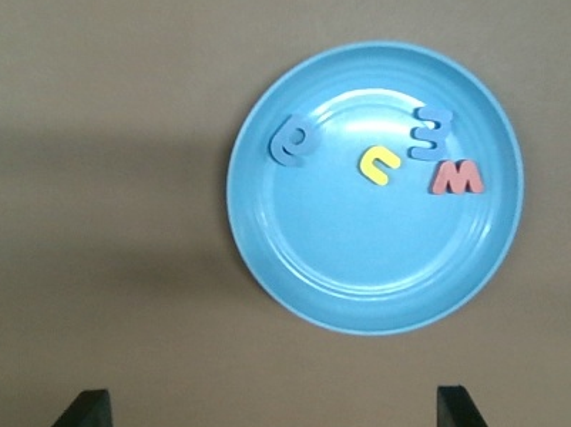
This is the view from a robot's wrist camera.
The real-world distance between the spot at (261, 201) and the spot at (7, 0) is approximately 211 mm.
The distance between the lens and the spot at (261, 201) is 376 mm.
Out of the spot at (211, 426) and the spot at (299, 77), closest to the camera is the spot at (299, 77).
